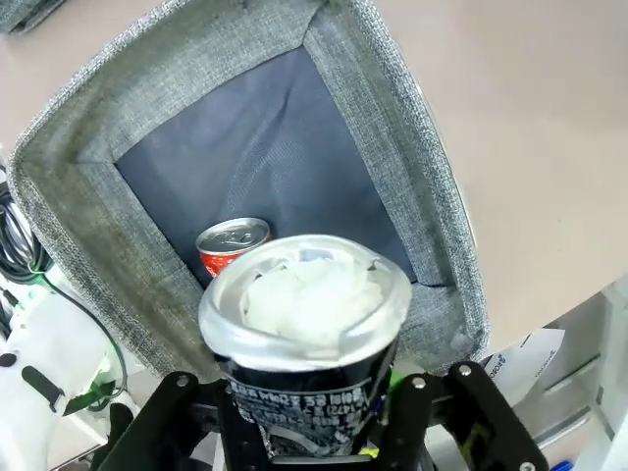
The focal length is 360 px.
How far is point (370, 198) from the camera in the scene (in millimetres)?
253

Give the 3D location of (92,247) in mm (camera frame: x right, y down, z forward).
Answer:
(-149, 3, 205)

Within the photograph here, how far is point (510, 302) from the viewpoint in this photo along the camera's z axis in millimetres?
310

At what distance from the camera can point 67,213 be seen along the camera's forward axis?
19.2 cm

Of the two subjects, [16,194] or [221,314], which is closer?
[221,314]

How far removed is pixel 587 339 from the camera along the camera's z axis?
4.500ft

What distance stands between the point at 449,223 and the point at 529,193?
0.132 meters

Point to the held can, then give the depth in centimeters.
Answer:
[230,245], 21.7 centimeters

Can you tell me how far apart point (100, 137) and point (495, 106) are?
291 mm

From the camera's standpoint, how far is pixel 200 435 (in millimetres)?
99

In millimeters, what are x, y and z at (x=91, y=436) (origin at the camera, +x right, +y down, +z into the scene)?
(-466, 405, 555)

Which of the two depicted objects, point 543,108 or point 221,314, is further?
point 543,108

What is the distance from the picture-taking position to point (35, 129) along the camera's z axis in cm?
14.0

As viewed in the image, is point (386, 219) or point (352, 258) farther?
point (386, 219)

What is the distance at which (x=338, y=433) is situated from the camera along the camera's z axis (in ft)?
0.266

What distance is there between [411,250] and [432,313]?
0.193 ft

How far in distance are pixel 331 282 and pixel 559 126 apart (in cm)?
26.8

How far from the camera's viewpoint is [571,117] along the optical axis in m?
0.231
